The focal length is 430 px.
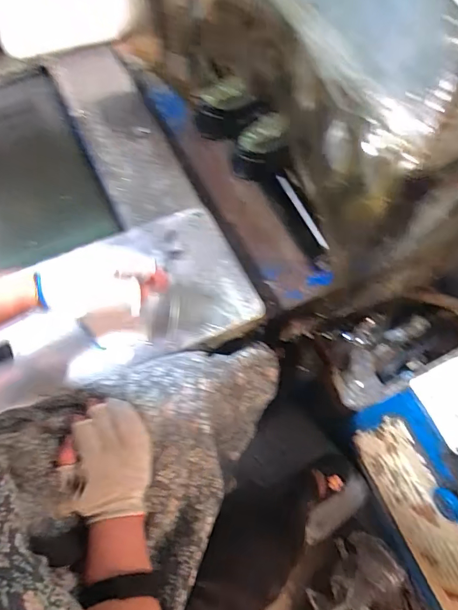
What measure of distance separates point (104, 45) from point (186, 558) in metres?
0.978

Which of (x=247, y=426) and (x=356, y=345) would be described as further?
(x=356, y=345)

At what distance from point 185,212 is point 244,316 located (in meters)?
0.218

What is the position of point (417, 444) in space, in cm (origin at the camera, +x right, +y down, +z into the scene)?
(34.1, 25.7, 75.9)

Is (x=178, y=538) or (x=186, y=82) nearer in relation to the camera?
(x=178, y=538)

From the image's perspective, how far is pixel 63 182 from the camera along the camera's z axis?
2.966 feet

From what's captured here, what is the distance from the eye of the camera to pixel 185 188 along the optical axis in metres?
0.747

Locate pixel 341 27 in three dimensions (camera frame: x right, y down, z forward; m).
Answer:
(0.114, -0.279, 0.450)

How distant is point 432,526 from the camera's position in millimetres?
797

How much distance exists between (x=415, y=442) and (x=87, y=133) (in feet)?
2.708

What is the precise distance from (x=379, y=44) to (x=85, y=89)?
2.155 feet

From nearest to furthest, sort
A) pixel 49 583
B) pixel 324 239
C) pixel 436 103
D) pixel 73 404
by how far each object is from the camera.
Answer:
pixel 49 583 → pixel 436 103 → pixel 73 404 → pixel 324 239

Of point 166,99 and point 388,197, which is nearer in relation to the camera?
point 388,197

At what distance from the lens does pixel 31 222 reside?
0.922 m

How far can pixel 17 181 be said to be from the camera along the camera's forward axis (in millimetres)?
894

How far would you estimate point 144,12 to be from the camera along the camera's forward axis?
35.21 inches

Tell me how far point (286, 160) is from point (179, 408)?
0.506 m

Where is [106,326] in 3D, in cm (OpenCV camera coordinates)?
(-17.5, 3.4, 60.8)

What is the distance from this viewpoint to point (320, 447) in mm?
1096

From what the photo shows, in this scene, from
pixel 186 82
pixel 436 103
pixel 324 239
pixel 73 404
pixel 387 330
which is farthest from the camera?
pixel 387 330

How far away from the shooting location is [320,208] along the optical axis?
81.0 centimetres

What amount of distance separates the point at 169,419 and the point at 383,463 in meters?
0.585

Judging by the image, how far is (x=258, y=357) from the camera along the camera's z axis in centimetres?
69.2
